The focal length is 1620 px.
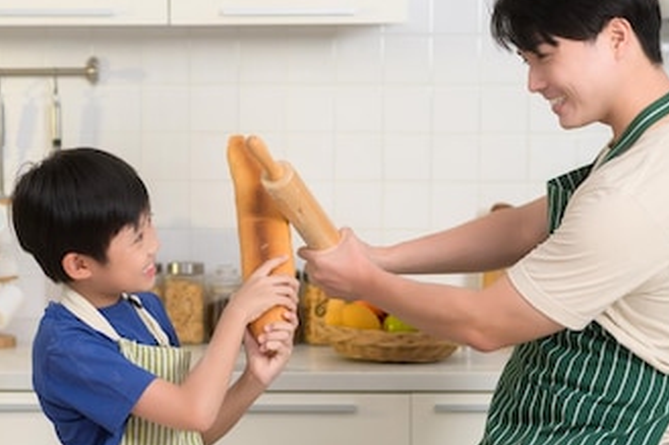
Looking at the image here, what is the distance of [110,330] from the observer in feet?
7.63

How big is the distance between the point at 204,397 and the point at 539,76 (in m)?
0.67

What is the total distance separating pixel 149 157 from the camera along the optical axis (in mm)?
4019

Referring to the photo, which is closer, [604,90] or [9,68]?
[604,90]

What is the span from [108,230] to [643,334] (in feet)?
2.55

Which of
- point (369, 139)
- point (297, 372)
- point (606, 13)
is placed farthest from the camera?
point (369, 139)

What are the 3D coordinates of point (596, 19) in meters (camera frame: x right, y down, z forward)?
(0.37, -0.28, 2.30)

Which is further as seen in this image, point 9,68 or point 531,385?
point 9,68

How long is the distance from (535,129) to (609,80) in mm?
1707

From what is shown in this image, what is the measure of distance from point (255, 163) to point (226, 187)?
1.67m

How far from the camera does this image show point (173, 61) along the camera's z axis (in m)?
4.03

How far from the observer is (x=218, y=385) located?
7.22ft

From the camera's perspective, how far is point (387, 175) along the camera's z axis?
4054 mm

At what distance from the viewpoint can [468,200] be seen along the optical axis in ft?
13.3

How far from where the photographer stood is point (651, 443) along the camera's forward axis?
2.33 metres

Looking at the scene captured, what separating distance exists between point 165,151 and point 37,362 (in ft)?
5.77

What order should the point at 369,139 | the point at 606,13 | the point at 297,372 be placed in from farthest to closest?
the point at 369,139 → the point at 297,372 → the point at 606,13

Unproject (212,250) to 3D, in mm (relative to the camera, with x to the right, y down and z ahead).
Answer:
(-304, 71, 4037)

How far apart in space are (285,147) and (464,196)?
0.46m

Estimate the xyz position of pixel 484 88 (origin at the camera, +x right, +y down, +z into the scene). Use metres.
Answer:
(0.37, -0.33, 4.05)

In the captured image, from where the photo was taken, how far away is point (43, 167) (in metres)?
2.29

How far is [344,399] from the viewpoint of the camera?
3.44 m

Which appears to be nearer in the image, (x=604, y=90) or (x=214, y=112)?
(x=604, y=90)
